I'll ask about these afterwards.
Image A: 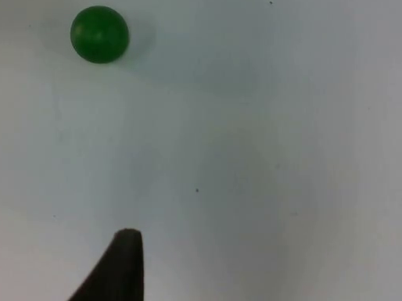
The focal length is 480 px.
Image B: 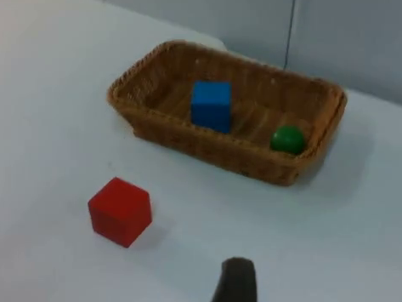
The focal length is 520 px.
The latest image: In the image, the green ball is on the right.
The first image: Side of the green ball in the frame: left.
